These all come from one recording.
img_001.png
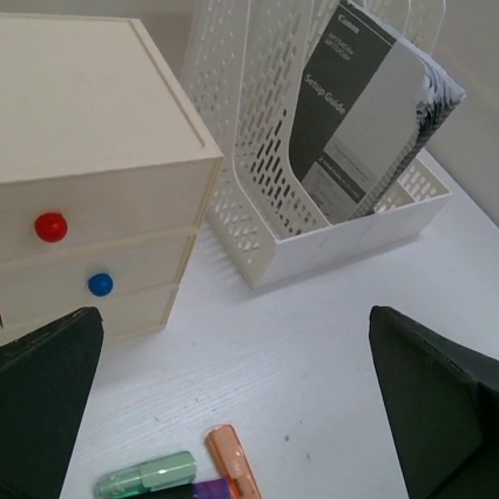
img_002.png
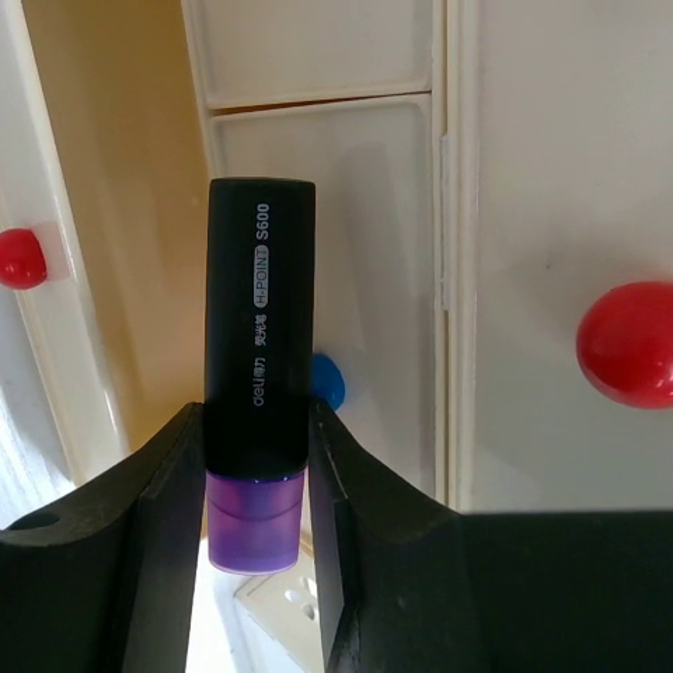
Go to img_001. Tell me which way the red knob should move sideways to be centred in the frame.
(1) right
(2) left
1
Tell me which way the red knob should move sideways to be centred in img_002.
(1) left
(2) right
1
